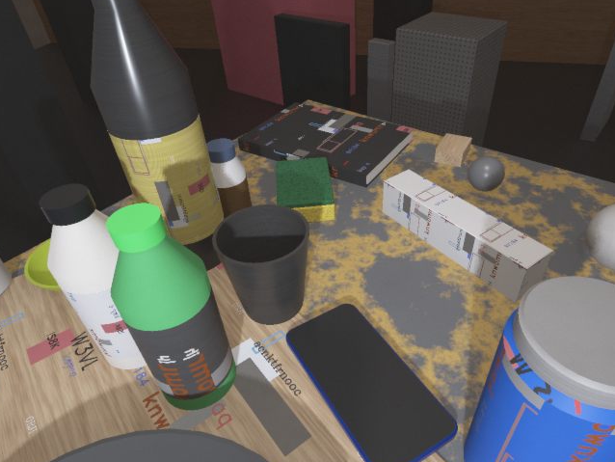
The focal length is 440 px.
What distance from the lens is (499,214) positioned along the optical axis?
19.53 inches

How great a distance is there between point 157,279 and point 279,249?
0.16 m

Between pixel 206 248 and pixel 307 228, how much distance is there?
12.9cm

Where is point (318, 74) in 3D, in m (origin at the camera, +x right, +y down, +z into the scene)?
(0.041, -0.554, 1.584)

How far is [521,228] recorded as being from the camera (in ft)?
1.56

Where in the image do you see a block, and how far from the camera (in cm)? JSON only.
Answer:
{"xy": [453, 149], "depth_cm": 57.8}

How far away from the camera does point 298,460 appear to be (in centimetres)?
29.6

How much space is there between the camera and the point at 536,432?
196 mm

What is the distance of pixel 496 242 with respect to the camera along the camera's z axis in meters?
0.39

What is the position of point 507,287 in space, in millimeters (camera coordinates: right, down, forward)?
(184, 52, 392)

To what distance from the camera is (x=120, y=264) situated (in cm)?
26.3

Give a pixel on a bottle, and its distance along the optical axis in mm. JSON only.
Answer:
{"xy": [228, 176], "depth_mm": 468}

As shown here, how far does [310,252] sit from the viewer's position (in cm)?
46.9

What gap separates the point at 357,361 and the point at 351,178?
280mm

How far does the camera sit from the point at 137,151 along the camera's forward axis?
14.39 inches

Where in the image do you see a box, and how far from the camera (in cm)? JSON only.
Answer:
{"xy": [467, 234], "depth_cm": 41.0}

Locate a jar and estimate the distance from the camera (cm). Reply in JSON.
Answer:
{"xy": [568, 395], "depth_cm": 17.5}
